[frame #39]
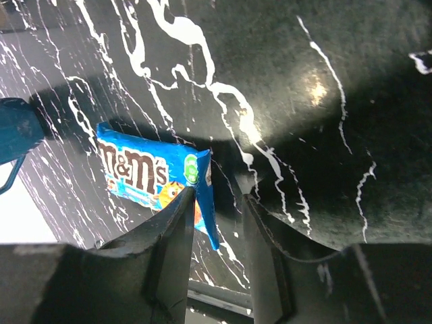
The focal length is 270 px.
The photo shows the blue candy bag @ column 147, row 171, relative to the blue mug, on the right.
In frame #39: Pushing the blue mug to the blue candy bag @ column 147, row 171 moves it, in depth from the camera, closer
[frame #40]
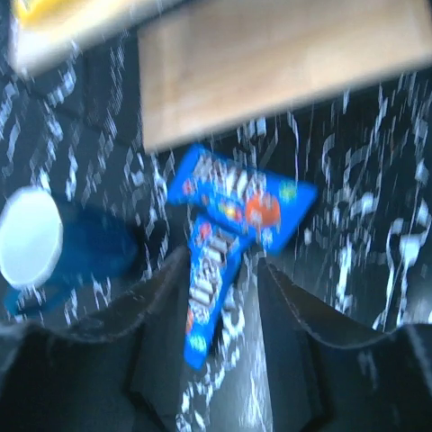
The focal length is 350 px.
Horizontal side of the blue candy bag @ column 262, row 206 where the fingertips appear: left
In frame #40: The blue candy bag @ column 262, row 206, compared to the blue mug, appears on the right side in the image.
